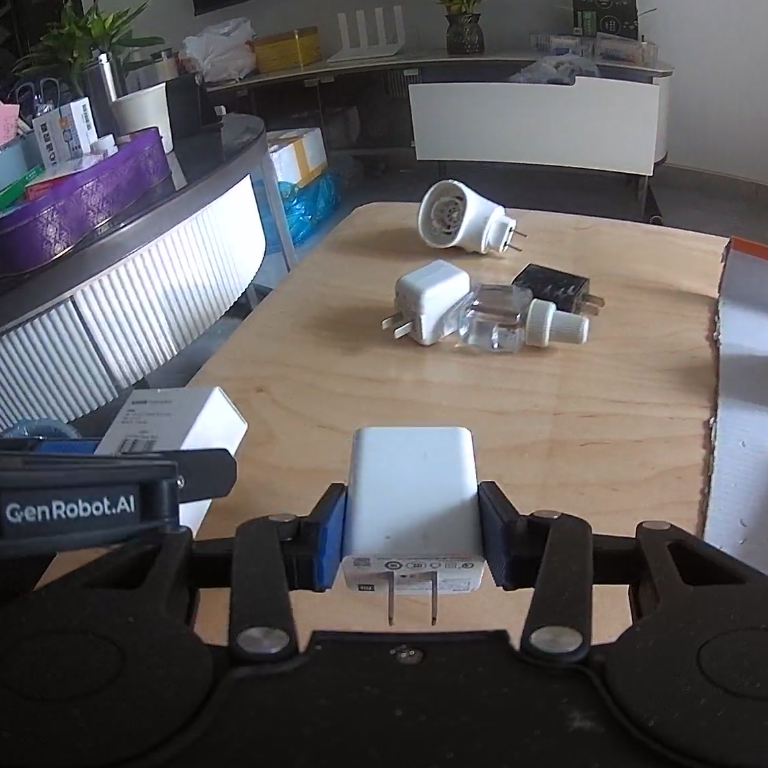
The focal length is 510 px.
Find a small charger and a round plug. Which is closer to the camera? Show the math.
Small charger: at (555, 290), depth ≈ 30.6 cm
Round plug: at (461, 226), depth ≈ 36.2 cm
Compare the depths: 30.6 < 36.2
Answer: small charger
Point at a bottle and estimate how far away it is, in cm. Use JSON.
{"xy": [508, 324], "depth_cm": 28.0}
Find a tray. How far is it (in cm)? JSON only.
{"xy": [763, 442], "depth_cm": 21.6}
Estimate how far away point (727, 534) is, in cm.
18.4
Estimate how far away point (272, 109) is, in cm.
131.7
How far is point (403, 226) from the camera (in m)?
0.447
